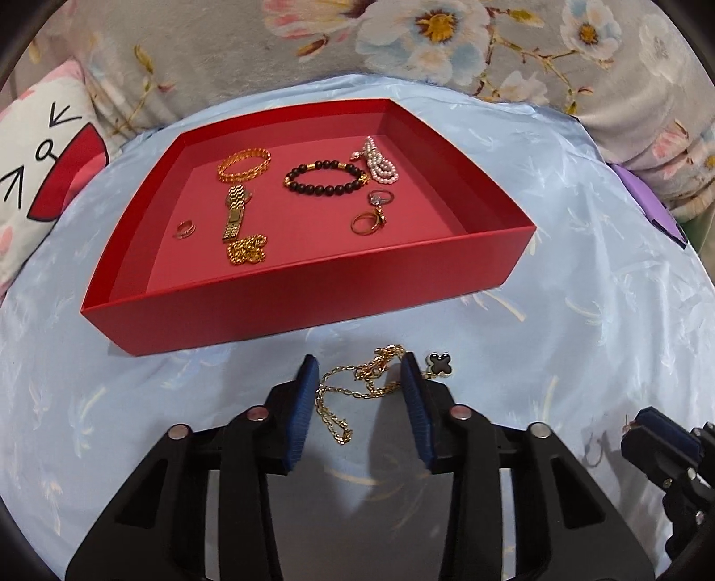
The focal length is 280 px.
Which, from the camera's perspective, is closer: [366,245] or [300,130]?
[366,245]

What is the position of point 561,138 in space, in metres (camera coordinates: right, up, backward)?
(0.362, 0.268, -0.330)

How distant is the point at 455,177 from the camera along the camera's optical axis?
18.5cm

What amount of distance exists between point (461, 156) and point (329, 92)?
10.67 inches

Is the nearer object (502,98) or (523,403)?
(523,403)

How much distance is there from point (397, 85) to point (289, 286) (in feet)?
1.264

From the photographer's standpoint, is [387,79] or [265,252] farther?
[387,79]

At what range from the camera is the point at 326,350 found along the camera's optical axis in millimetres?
134

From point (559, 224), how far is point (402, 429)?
23.4 centimetres

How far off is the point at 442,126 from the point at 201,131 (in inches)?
11.36

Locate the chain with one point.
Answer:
(358,389)

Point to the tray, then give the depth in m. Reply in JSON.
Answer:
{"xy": [313, 295], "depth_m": 0.119}

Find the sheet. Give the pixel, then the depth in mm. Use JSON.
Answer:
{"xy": [581, 268], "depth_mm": 173}

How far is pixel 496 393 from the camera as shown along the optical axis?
0.119 m

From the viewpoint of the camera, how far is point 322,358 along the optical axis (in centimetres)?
13.1

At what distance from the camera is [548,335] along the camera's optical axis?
13.8 centimetres

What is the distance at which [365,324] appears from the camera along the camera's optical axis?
0.470ft

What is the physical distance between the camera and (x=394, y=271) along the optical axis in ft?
0.392

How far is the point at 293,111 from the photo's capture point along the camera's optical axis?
247 millimetres

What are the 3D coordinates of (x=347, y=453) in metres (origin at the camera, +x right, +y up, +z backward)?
(-0.004, -0.070, -0.103)
